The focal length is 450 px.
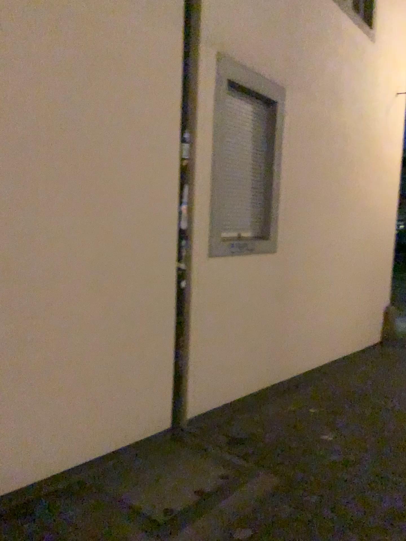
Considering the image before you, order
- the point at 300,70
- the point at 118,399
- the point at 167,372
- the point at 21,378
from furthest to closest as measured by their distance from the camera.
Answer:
the point at 300,70
the point at 167,372
the point at 118,399
the point at 21,378

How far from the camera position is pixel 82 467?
279 centimetres

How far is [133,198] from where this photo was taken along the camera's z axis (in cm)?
291

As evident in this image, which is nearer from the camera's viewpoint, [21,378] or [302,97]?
[21,378]

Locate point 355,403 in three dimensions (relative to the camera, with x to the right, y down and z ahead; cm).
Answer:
(151, 138, 448)

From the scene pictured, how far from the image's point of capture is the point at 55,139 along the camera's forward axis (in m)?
2.40

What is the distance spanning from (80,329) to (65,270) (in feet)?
1.22

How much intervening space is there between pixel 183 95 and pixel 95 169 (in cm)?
101

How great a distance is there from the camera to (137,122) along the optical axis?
288 centimetres

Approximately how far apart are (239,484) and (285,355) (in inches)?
90.1

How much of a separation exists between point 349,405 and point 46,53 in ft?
12.8

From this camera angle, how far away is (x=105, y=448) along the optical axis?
2.93 m

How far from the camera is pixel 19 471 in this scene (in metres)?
2.43

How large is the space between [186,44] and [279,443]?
2.99 m

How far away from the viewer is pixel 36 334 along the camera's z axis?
2412 millimetres

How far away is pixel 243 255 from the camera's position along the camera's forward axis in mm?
4078

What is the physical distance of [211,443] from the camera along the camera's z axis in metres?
3.33

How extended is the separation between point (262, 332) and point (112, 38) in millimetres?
2935

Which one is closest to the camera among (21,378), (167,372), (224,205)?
(21,378)

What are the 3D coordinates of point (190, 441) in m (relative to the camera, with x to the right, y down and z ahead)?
(-0.09, 1.30, 3.33)

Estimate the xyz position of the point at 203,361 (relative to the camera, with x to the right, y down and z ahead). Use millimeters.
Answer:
(7, 793, 3711)

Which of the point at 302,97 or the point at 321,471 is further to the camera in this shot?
the point at 302,97
